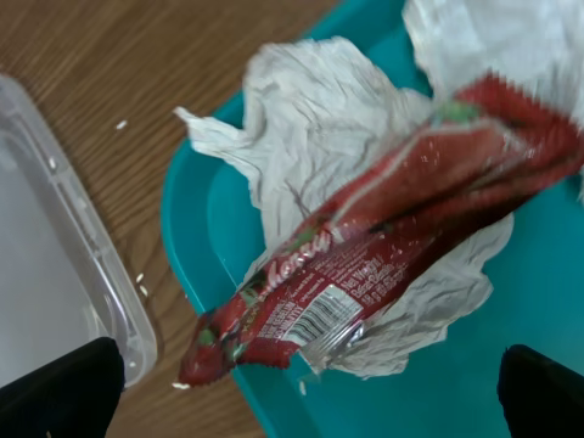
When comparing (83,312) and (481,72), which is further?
(83,312)

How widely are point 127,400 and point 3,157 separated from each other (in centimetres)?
16.6

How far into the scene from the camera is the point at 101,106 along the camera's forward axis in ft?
0.70

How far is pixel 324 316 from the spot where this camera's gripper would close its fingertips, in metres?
0.05

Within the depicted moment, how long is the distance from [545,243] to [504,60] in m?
0.07

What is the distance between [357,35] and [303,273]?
0.283ft

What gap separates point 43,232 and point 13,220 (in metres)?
0.03

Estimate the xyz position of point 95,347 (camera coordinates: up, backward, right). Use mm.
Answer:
(-28, -88, -42)

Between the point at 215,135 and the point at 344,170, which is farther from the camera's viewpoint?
the point at 215,135

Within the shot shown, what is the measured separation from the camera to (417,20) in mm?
113

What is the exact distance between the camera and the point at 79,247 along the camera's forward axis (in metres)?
0.23

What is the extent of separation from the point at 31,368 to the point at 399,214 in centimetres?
28.0

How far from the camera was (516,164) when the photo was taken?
0.346 feet

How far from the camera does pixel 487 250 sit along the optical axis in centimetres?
13.3

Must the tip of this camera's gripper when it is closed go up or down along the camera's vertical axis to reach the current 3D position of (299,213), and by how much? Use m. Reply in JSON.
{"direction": "up", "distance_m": 0.036}

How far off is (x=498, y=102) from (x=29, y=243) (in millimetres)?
268

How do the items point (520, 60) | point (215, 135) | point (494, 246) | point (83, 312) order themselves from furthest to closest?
point (83, 312)
point (215, 135)
point (494, 246)
point (520, 60)

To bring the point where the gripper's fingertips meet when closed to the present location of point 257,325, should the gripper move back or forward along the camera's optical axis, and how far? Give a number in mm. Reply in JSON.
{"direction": "forward", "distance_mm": 43}

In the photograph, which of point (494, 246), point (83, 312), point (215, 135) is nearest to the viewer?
point (494, 246)

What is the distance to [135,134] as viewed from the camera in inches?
8.10

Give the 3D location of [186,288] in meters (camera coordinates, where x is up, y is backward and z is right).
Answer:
(-0.033, -0.188, -0.049)

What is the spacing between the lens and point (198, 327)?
0.14 m

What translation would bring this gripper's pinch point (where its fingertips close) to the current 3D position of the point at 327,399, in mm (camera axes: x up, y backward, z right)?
(-49, -86, 12)

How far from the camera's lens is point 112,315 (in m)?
0.23

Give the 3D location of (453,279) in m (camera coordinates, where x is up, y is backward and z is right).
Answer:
(-0.022, -0.139, 0.058)

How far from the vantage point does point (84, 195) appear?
0.23 metres

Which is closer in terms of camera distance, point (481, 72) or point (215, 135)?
point (481, 72)
